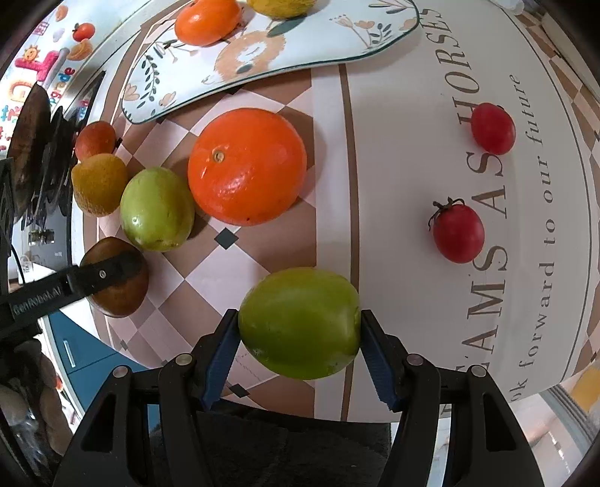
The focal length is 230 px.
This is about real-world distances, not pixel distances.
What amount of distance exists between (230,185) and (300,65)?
8.1 cm

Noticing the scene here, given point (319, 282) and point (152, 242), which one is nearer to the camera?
point (319, 282)

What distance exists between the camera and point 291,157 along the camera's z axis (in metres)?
0.097

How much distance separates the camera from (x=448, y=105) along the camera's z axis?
101 mm

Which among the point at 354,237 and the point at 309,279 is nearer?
the point at 309,279

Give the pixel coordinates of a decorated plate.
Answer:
(319, 41)

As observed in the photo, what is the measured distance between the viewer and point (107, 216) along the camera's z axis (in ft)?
0.631

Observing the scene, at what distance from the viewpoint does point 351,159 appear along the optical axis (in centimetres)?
12.3

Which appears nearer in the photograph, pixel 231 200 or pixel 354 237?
pixel 231 200

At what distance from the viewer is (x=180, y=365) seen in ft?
0.225

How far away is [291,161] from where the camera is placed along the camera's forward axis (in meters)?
0.098

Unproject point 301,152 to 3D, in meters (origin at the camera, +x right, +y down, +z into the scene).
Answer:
(0.002, -0.048, 0.102)

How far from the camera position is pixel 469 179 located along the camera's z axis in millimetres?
104

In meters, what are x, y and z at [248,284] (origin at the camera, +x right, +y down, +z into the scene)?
(-0.032, 0.020, 0.146)

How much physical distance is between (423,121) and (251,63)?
0.420 feet

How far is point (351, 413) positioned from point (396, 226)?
130 mm

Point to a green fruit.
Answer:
[300,321]

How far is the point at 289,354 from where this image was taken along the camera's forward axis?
0.092 m

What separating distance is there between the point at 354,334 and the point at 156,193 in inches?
5.09
